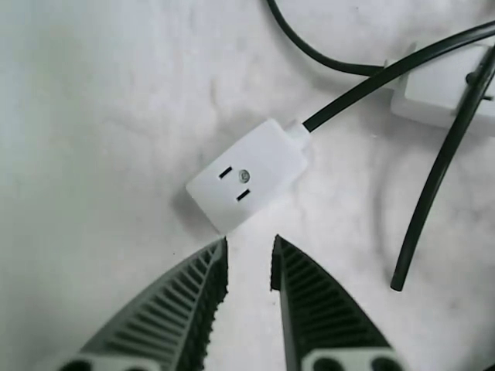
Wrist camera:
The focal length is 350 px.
Q: Report the longest visible dimension of the white socket block located at column 258, row 168. In mm, please.
A: Somewhere around 47 millimeters.
Q: Give your best guess for how wide the white socket block located at column 258, row 168 is. In mm, please.
A: Approximately 24 millimeters.
Q: Checking: how far is the white socket block located at column 258, row 168 from my camera right now in mm?
A: Around 129 millimeters.
